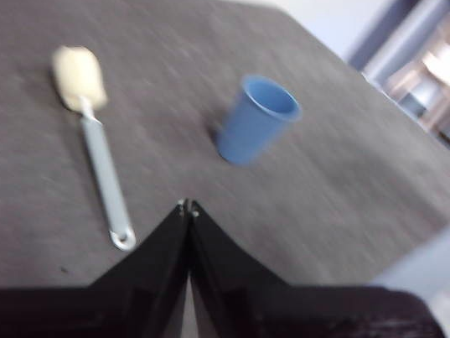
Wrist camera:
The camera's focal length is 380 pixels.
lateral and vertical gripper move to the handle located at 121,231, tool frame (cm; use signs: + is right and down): (-6.6, +14.5)
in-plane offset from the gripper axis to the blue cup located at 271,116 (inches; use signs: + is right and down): (+3.9, +2.5)
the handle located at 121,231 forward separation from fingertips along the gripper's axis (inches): 8.0
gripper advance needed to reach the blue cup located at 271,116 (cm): 31.9
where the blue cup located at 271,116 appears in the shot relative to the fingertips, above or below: above
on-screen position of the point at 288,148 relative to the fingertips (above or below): above
